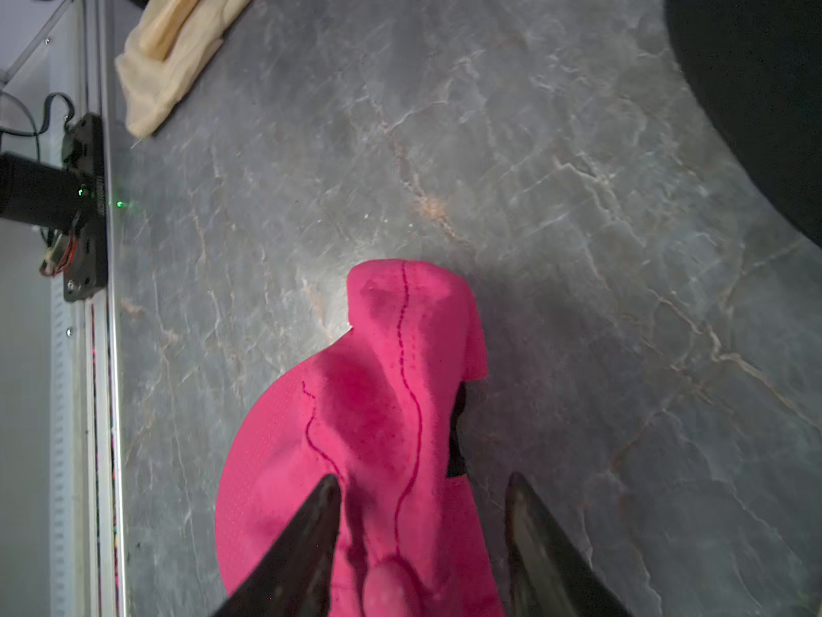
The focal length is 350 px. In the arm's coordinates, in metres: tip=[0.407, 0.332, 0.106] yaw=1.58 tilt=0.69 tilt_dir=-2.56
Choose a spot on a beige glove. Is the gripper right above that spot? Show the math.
Beige glove: at (157, 82)
Going straight down, the gripper lands at: (420, 497)
Error right in the image ≈ -0.328 m
Error up in the image ≈ 0.273 m
Image right, in the arm's axes = (cos(yaw), sin(yaw)) = (cos(1.58), sin(1.58)) = (-0.009, 1.000)
Image up, in the arm's axes = (-sin(yaw), cos(yaw)) = (-1.000, -0.009)
Move = error right * image right + error up * image up = -0.328 * (-0.009, 1.000) + 0.273 * (-1.000, -0.009) = (-0.270, -0.330) m
New position = tip + move = (0.407, 0.332) + (-0.270, -0.330) = (0.137, 0.002) m
Distance to move = sqrt((-0.270)^2 + (-0.330)^2) = 0.426 m
Lined up (within 0.02 m)? 0.426 >= 0.02, so no
